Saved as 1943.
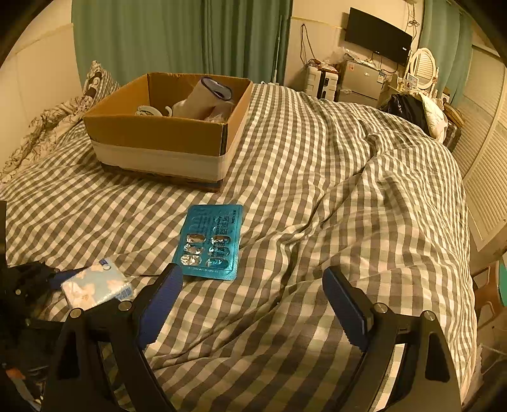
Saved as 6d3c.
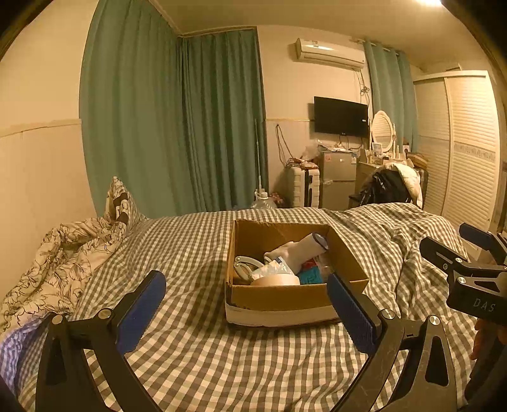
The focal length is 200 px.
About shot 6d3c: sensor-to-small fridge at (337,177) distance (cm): 182.5
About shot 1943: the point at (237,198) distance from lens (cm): 25.1
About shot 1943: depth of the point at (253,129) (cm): 35.6
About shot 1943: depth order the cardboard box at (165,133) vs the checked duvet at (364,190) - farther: checked duvet
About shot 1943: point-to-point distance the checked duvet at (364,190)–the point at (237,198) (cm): 16.8
